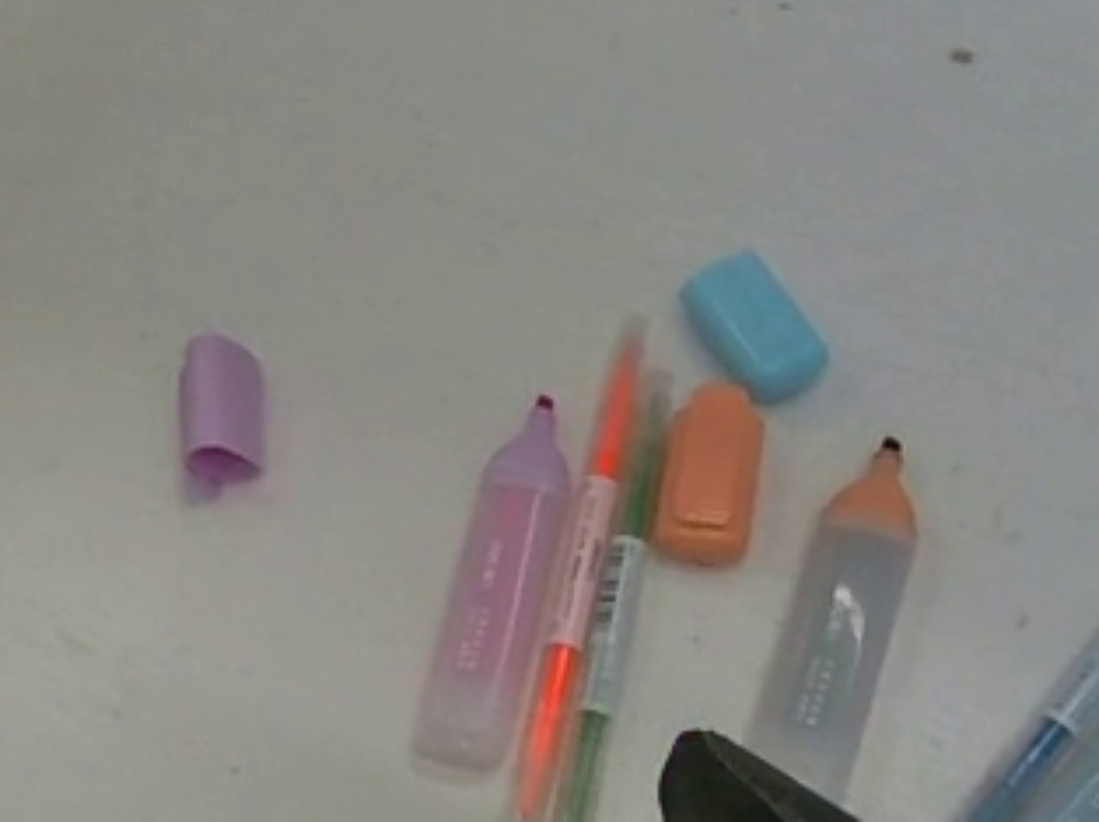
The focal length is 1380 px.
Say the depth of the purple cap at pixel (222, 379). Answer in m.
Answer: I'd estimate 0.386 meters.
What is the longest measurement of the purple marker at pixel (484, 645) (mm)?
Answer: I make the purple marker at pixel (484, 645) about 101 millimeters.
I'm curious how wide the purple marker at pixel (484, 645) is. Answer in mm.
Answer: Around 22 millimeters, I'd say.
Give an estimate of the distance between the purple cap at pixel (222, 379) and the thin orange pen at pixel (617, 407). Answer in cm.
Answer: My estimate is 11.0 centimeters.
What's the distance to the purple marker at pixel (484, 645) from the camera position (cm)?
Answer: The camera is 34.4 centimeters from the purple marker at pixel (484, 645).
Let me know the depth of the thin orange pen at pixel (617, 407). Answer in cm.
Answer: Somewhere near 37.1 centimeters.
